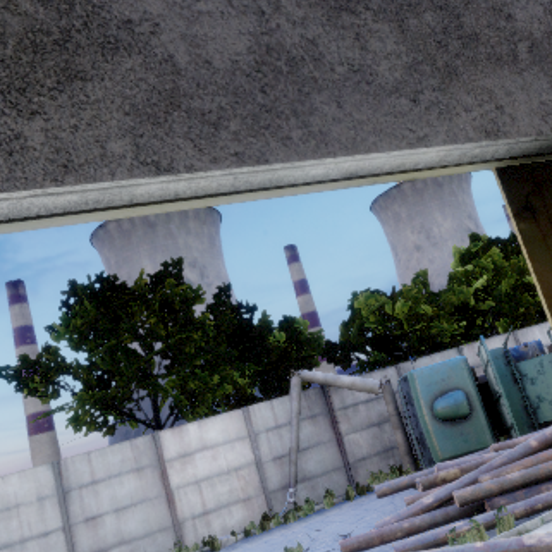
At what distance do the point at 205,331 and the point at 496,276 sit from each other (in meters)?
13.0

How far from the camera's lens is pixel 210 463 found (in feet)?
58.3

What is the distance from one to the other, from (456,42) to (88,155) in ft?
5.57

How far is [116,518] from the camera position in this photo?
16.7 metres

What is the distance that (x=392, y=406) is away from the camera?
1806cm

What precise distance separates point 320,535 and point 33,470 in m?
8.68

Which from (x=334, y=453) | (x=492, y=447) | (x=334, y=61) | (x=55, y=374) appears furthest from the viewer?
(x=55, y=374)

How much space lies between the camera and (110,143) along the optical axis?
6.29 ft

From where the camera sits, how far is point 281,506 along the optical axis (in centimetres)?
1776

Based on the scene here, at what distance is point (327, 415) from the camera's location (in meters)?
19.0

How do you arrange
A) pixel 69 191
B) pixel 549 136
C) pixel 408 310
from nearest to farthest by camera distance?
pixel 69 191, pixel 549 136, pixel 408 310

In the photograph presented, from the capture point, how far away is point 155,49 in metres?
2.07

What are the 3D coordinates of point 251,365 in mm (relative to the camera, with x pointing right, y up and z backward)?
(-831, -3549, -21800)

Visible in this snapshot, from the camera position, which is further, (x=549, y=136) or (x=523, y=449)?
(x=523, y=449)

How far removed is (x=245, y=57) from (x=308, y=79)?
259mm

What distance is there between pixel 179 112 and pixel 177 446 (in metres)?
17.0

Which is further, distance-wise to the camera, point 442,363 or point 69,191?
point 442,363

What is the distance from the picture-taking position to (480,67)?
2.47 meters

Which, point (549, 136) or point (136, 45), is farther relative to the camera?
point (549, 136)

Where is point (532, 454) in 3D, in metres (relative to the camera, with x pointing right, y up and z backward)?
(5.61, -3.90, -11.39)

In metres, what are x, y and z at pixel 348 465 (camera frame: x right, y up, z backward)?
(2.57, -6.53, -18.62)

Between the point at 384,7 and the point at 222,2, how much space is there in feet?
2.39

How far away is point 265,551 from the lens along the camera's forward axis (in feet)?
45.9
